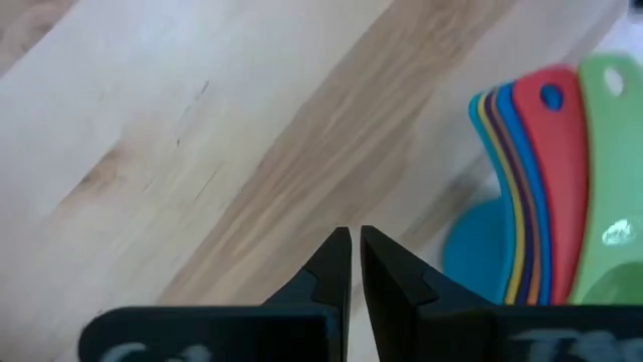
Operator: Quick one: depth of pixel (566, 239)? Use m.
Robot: Depth: 0.124 m.
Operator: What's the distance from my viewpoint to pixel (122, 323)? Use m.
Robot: Pixel (122, 323) sits about 0.036 m away.
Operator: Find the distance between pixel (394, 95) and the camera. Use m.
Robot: Close to 0.157 m.
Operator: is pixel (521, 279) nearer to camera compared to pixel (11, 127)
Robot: No
